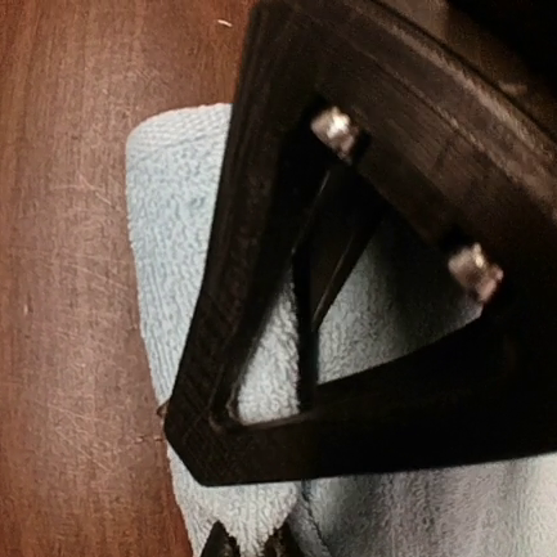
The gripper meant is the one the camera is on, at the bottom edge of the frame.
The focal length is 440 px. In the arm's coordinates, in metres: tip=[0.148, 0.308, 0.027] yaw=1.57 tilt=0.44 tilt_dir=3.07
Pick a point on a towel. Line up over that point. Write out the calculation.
Towel: at (540, 537)
Where the gripper would land: (252, 539)
Error right in the image ≈ 0.091 m
Error up in the image ≈ -0.019 m
Image right, in the arm's axes = (cos(yaw), sin(yaw)) = (cos(1.57), sin(1.57)) = (0.001, 1.000)
Image up, in the arm's axes = (-sin(yaw), cos(yaw)) = (-1.000, 0.001)
Move = error right × image right + error up × image up = 0.091 × (0.001, 1.000) + (-0.019) × (-1.000, 0.001) = (0.019, 0.091) m
Target = tip + move = (0.148, 0.308) + (0.019, 0.091) = (0.167, 0.399) m
Length of the move = √(0.019² + 0.091²) = 0.093 m
Lined up already (within 0.02 m)? 0.093 ≥ 0.02, so no
